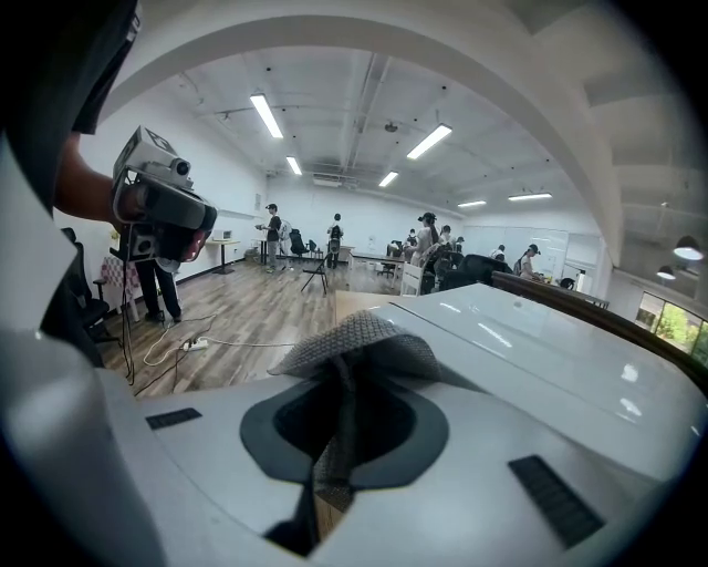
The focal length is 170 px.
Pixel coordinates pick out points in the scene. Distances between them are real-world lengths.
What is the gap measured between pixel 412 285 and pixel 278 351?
60.77 inches

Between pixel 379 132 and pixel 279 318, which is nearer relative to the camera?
pixel 279 318

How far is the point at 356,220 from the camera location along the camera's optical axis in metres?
5.343

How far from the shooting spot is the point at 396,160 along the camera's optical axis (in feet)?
12.936

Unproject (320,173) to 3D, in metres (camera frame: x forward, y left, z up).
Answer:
(4.565, 1.028, 3.374)

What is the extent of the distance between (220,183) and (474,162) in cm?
603.9

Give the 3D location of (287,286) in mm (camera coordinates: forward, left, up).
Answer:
(3096, 1283, -63)

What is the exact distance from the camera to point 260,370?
44.93 inches

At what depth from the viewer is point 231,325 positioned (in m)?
1.621

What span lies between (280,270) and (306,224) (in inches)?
78.61

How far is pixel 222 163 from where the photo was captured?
2.657m

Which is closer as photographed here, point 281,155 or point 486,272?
point 486,272

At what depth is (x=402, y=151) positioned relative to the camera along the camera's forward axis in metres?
3.497

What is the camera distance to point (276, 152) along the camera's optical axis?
3.505 meters

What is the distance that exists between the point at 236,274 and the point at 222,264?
61.8 cm

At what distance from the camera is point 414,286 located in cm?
180.0

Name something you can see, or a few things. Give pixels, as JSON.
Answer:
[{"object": "cloth", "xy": [356, 342]}]
